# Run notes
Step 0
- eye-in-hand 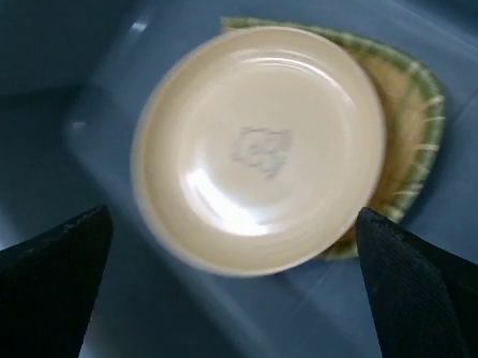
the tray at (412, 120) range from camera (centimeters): 28.1
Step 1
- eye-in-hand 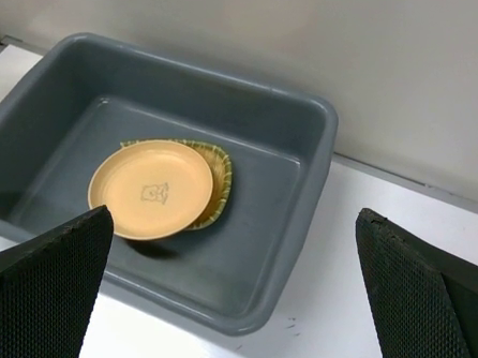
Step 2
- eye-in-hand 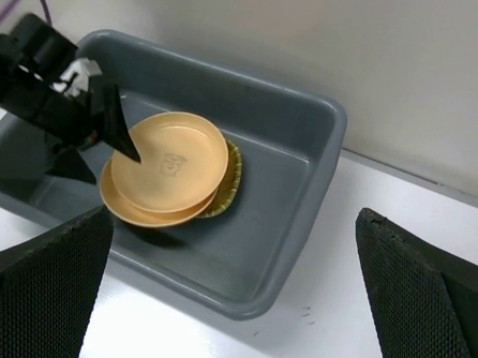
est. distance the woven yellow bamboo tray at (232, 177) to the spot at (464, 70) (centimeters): 38.8
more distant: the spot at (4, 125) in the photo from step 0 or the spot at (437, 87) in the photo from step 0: spot at (4, 125) in the photo from step 0
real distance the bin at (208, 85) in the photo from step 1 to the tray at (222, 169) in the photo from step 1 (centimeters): 14.4
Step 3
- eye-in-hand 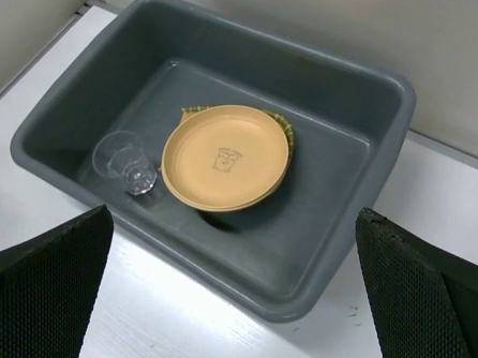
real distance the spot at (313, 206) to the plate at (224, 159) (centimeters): 16.0
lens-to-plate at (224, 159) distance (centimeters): 67.8
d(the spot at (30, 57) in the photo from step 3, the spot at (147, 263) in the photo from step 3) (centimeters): 60.0
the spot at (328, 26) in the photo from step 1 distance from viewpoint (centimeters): 55.7
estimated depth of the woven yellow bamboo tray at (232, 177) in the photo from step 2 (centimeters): 72.5
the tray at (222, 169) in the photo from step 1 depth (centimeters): 71.8
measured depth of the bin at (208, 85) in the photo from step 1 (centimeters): 69.5
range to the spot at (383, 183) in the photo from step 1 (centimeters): 73.8
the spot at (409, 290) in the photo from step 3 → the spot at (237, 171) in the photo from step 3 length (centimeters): 56.7
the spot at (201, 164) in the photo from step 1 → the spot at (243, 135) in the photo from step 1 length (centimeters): 10.6
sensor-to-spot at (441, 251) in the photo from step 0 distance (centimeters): 9.8
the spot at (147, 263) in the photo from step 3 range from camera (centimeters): 67.8
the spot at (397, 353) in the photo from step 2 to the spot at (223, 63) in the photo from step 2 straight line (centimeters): 66.4
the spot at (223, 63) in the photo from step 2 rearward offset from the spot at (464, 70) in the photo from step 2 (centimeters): 16.7
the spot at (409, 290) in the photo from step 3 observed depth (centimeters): 9.8
